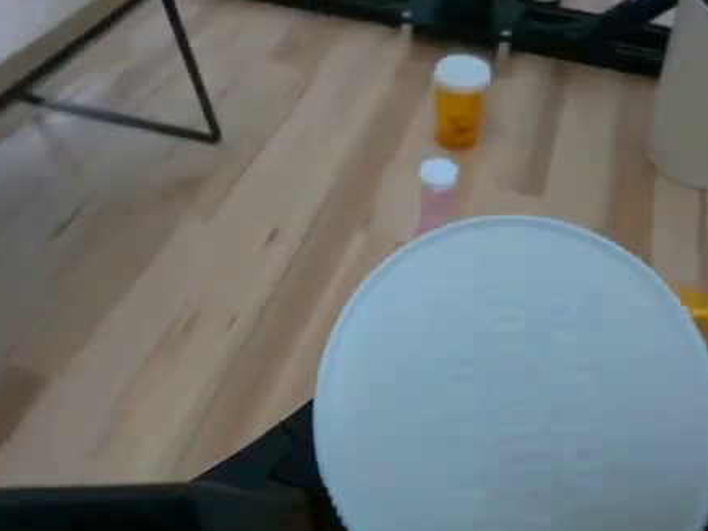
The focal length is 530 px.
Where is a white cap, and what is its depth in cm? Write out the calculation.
Pixel: (462, 75)
Edges: (435, 74), (490, 74)
Size in the image = 490 - 435 = 55 px
Actual size: about 4.4 cm
Distance from the camera = focal length * actual size / size in the image = 530 * 4.4 / 55 = 42.4 cm
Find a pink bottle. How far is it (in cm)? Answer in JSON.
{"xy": [438, 172], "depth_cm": 35.6}
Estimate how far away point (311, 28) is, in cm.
57.5
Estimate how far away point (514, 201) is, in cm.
43.0
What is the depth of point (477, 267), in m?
0.063
